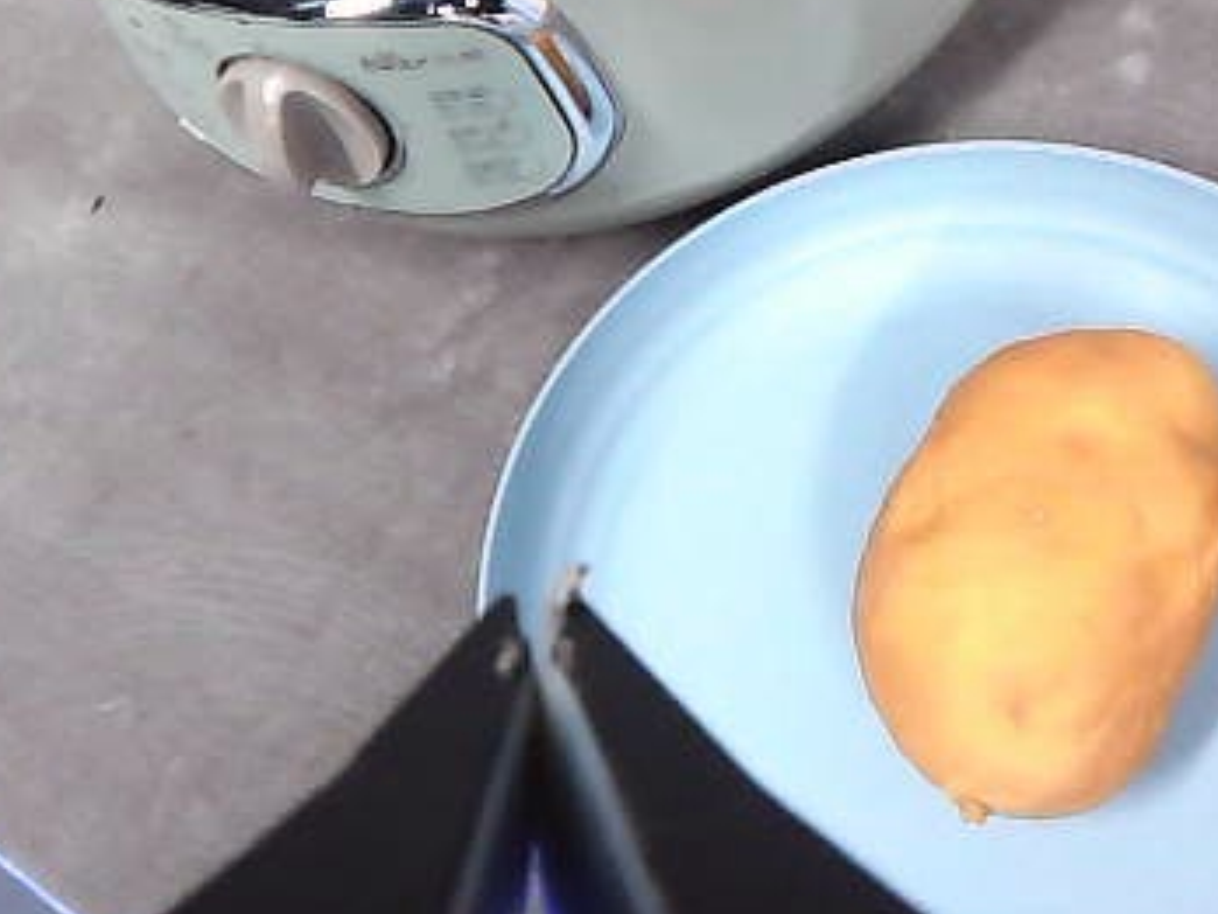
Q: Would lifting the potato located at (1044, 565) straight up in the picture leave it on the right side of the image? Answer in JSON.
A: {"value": "yes"}
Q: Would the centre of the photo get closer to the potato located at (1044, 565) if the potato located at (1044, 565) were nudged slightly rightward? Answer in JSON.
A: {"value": "no"}
